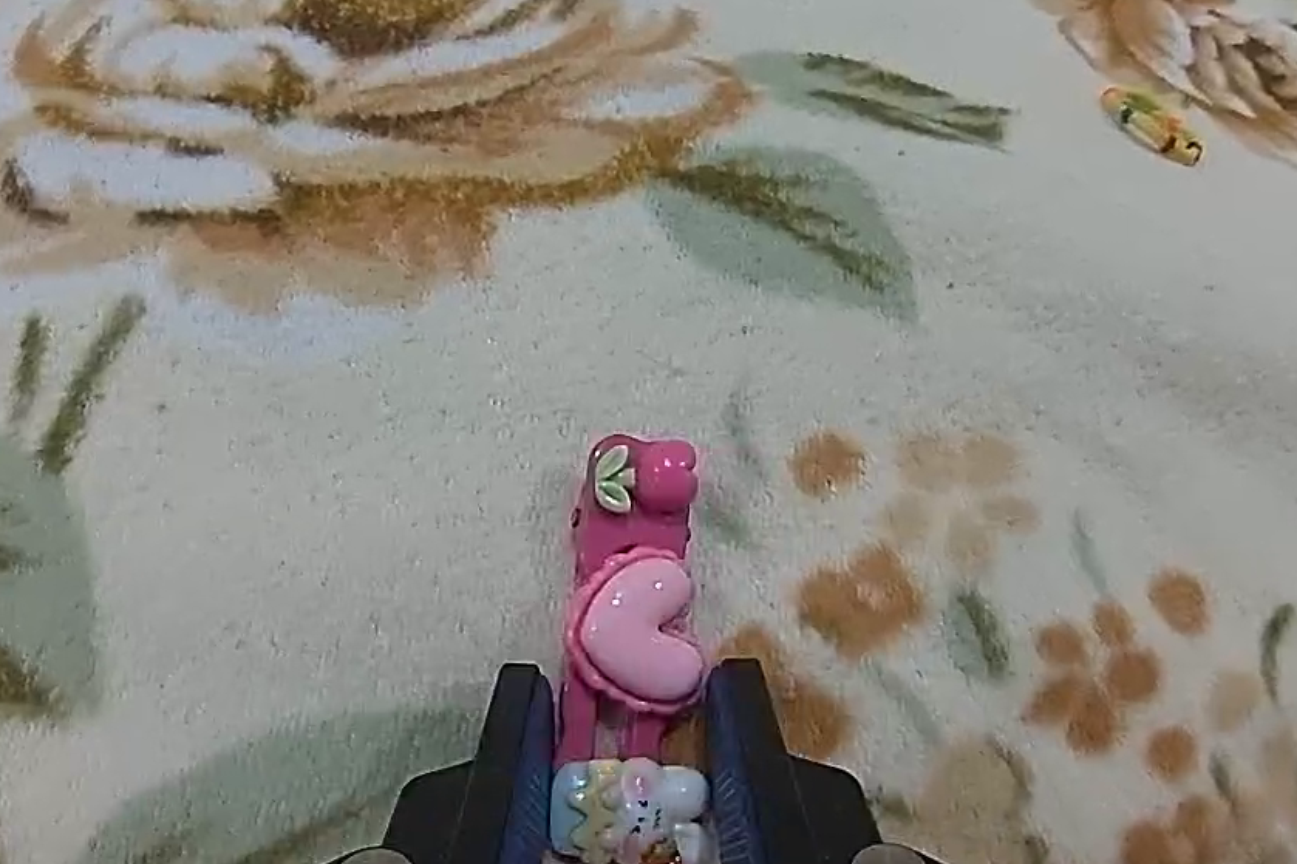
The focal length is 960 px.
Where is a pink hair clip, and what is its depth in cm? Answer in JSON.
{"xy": [634, 671], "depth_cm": 12.1}
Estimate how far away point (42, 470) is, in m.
0.12
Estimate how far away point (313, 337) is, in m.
0.14
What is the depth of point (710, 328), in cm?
15.6
